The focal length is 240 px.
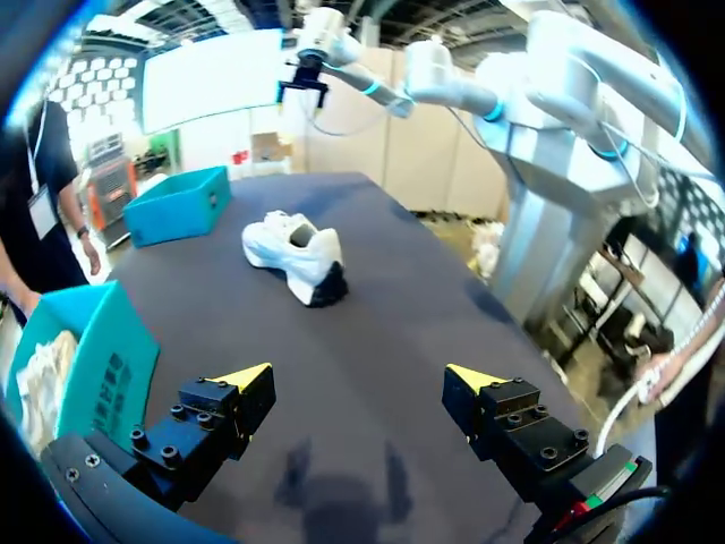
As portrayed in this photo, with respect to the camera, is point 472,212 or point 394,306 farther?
point 472,212

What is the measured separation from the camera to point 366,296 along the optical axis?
1.404 feet

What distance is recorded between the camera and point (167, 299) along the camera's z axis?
36.4 cm

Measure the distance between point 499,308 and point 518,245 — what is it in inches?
14.19

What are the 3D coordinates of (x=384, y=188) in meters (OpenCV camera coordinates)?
(0.265, -0.987, 2.533)

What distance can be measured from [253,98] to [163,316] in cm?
231.4

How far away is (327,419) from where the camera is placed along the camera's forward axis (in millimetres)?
243

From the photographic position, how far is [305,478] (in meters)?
0.180

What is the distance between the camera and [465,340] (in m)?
0.356

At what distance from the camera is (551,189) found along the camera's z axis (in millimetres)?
460

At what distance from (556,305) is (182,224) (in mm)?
1222

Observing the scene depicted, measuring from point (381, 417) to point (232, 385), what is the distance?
229mm

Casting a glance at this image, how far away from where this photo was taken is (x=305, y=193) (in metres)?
0.885

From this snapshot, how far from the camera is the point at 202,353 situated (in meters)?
0.290

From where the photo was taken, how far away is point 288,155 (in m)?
1.820

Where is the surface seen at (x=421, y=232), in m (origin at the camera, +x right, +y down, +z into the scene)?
(0.176, -0.128, 0.666)

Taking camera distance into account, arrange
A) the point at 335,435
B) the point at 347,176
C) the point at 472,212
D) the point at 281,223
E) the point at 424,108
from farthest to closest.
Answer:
the point at 472,212 > the point at 424,108 > the point at 347,176 > the point at 281,223 > the point at 335,435

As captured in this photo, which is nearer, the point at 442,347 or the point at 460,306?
the point at 442,347

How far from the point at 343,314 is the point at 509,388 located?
0.330 m

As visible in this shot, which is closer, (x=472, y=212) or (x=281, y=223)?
(x=281, y=223)

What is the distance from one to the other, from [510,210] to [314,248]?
75.3 cm

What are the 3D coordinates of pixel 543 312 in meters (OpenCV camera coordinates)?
(0.645, 0.123, 0.662)

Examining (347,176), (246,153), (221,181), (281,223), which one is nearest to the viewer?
(281,223)
